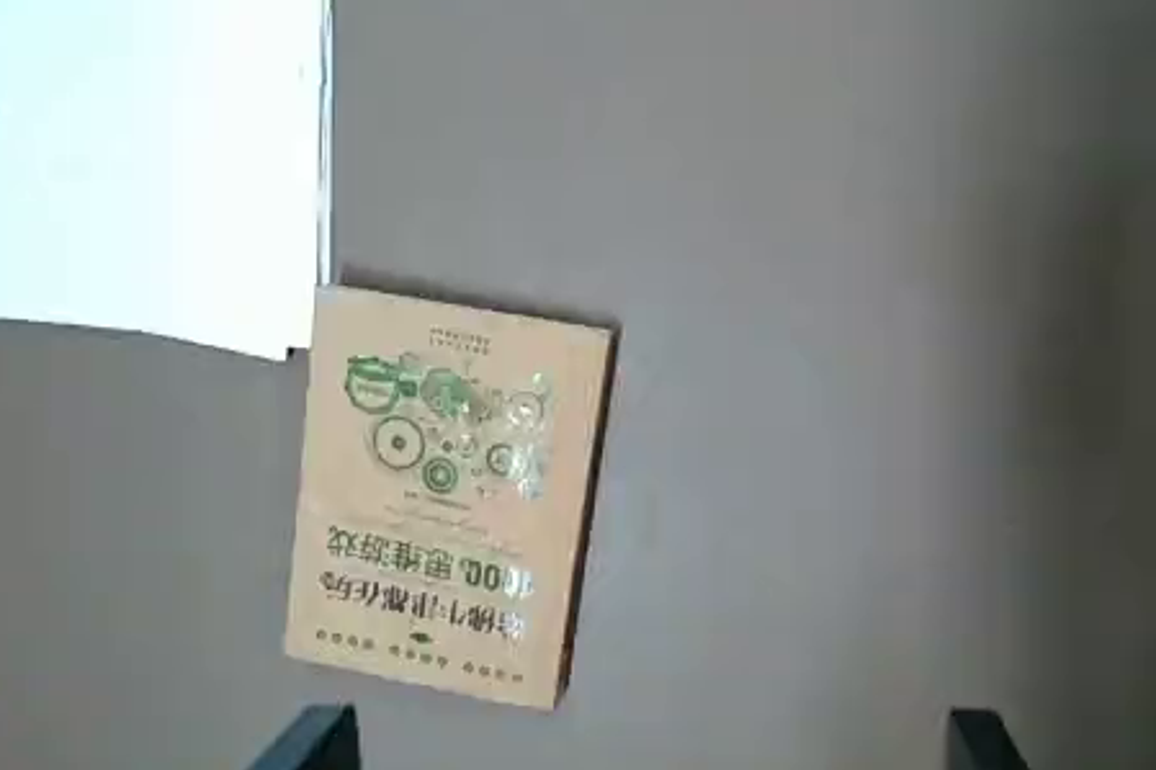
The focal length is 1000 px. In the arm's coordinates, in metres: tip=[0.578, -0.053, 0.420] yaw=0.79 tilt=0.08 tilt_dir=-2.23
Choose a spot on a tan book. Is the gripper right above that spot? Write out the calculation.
Tan book: pixel (451, 498)
Going straight down, the gripper lands at: (766, 389)
Gap right in the picture ≈ -0.183 m
Gap up in the picture ≈ -0.063 m
Picture right, in the arm's axes = (cos(yaw), sin(yaw)) = (cos(0.79), sin(0.79)) = (0.704, 0.710)
Picture up, in the arm's axes = (-sin(yaw), cos(yaw)) = (-0.710, 0.704)
Move = gap right × picture right + gap up × picture up = -0.183 × (0.704, 0.710) + (-0.063) × (-0.710, 0.704) = (-0.084, -0.174) m
New position = tip + move = (0.578, -0.053) + (-0.084, -0.174) = (0.494, -0.227) m
Length of the move = √((-0.084)² + (-0.174)²) = 0.193 m
Lined up (within 0.02 m)? 0.193 ≥ 0.02, so no
